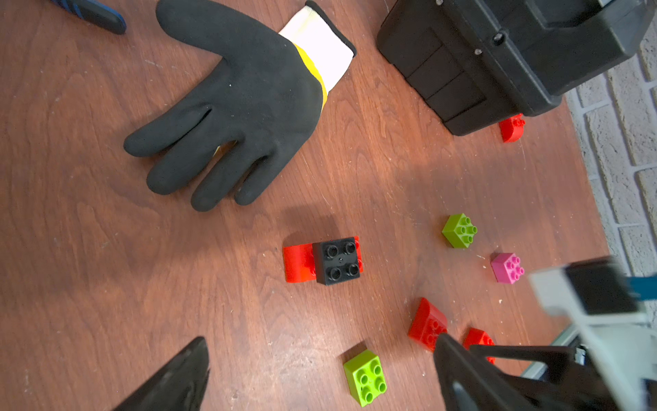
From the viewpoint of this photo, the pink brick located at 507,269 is 34 cm away.
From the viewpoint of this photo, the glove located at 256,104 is 22 cm away.
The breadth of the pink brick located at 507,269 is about 4 cm.
